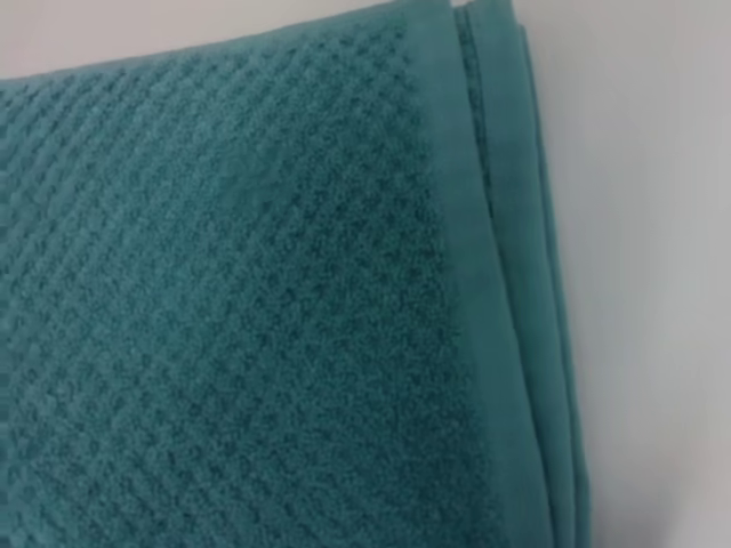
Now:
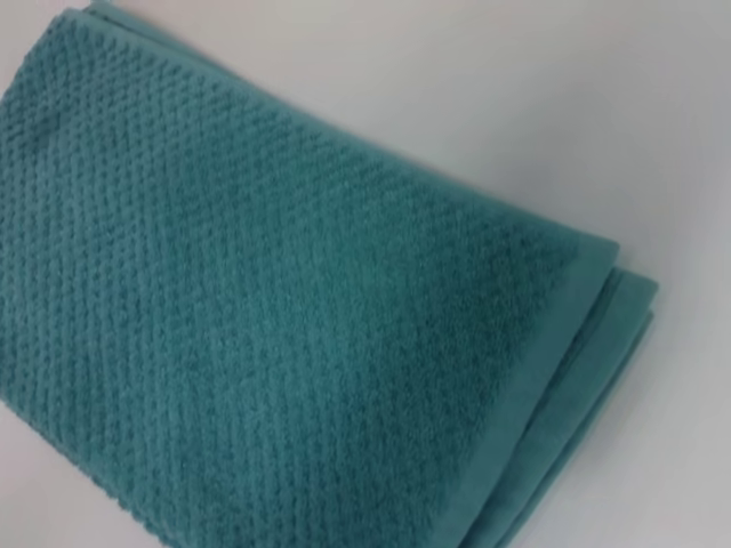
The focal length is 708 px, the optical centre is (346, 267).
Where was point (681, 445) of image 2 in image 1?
out of view
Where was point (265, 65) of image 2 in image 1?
out of view
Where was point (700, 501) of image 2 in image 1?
out of view
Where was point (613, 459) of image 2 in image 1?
out of view
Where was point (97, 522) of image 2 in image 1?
out of view
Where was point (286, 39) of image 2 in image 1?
out of view
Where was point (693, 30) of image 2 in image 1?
out of view
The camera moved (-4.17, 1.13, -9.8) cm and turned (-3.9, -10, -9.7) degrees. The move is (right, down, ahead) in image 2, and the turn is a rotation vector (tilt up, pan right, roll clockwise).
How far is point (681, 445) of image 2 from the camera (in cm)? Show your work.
In image 1: out of view, so can't triangulate
Estimated depth: about 25.8 cm
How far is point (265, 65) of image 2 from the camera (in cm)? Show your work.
In image 1: out of view, so can't triangulate
Estimated depth: about 28.9 cm
